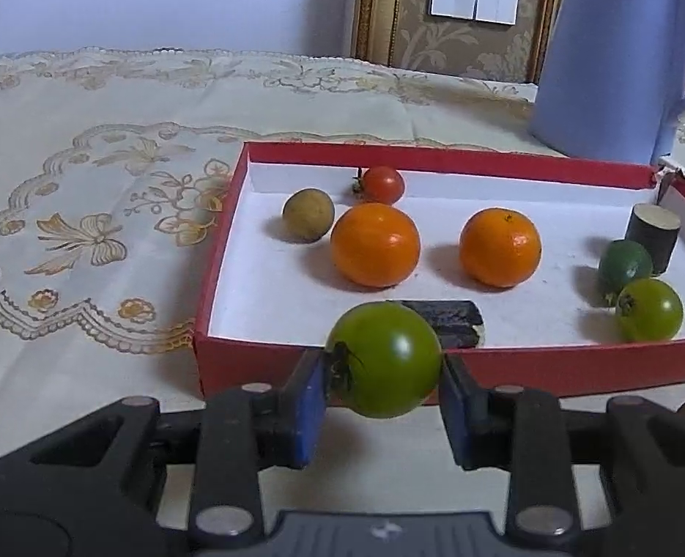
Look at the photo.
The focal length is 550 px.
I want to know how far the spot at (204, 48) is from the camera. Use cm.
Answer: It's 93.2 cm away.
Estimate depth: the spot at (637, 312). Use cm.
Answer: It's about 23.1 cm away.
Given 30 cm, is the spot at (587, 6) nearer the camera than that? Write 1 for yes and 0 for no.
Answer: 0
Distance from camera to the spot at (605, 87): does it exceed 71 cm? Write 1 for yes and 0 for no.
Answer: 0
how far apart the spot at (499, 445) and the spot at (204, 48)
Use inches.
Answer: About 39.2 in apart.
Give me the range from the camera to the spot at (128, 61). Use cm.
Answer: 62.9 cm from the camera.
